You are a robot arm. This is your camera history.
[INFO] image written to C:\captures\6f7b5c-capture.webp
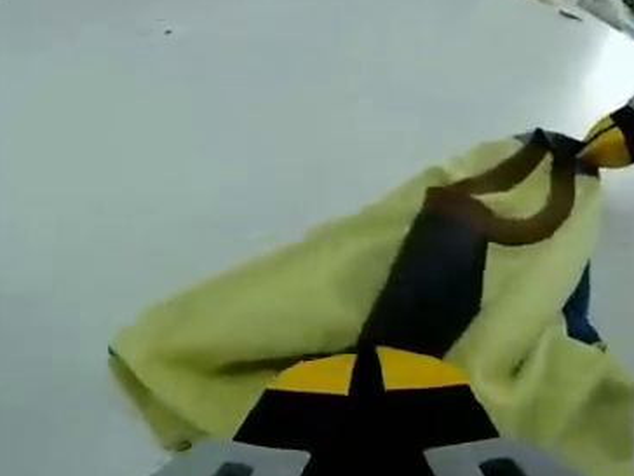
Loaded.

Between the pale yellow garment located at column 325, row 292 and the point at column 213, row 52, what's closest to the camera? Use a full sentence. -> Between the pale yellow garment located at column 325, row 292 and the point at column 213, row 52, the lens is nearest to the pale yellow garment located at column 325, row 292.
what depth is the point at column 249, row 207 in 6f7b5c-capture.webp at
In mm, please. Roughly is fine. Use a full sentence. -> The point at column 249, row 207 in 6f7b5c-capture.webp is at a depth of 214 mm.
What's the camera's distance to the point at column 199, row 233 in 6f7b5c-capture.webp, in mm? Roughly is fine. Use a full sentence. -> Seen from the camera, the point at column 199, row 233 in 6f7b5c-capture.webp lies at a depth of 200 mm.
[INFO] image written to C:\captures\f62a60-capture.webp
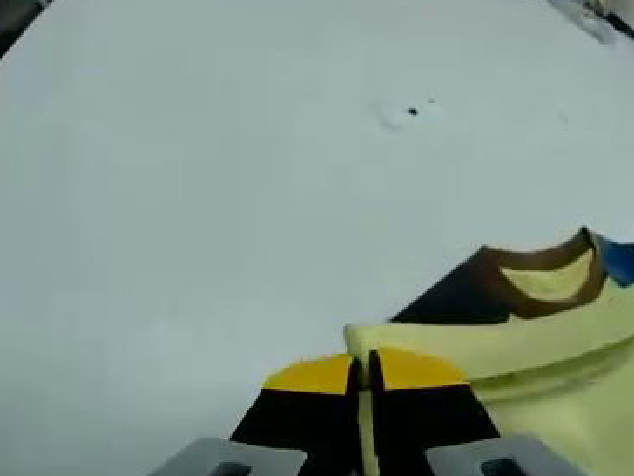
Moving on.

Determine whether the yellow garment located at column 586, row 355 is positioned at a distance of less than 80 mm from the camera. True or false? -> False.
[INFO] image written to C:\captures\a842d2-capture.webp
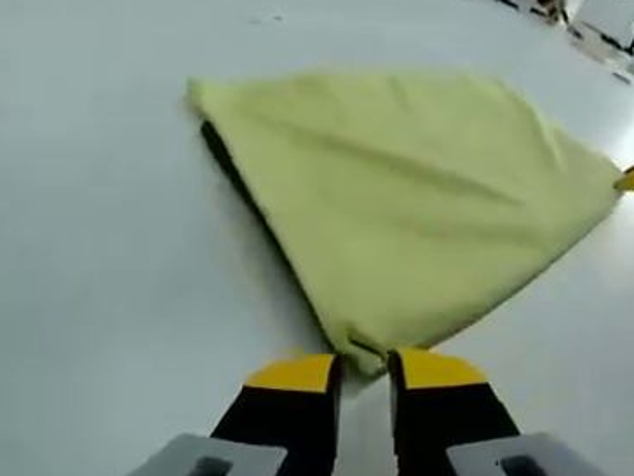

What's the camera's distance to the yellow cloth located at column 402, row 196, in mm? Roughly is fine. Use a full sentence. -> The distance from the camera to the yellow cloth located at column 402, row 196 comes out to 190 mm.
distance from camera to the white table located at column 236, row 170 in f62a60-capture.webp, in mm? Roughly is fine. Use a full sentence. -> The range from the camera to the white table located at column 236, row 170 in f62a60-capture.webp is 254 mm.
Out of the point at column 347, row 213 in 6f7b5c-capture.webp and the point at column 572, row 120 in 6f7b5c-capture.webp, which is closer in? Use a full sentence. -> Looking at the point at column 347, row 213 in 6f7b5c-capture.webp and the point at column 572, row 120 in 6f7b5c-capture.webp, the camera sits closer to the point at column 347, row 213 in 6f7b5c-capture.webp.
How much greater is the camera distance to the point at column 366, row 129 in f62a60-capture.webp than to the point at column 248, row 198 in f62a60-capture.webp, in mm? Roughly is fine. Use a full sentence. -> The extra depth of the point at column 366, row 129 in f62a60-capture.webp over the point at column 248, row 198 in f62a60-capture.webp is 52 mm.
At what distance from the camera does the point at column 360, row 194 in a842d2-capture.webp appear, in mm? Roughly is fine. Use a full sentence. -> From the look of it, the point at column 360, row 194 in a842d2-capture.webp is 187 mm from the camera.
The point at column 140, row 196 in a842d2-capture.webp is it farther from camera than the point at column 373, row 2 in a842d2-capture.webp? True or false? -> False.
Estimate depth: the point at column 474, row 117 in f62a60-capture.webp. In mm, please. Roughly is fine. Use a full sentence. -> The distance between the lens and the point at column 474, row 117 in f62a60-capture.webp is 331 mm.
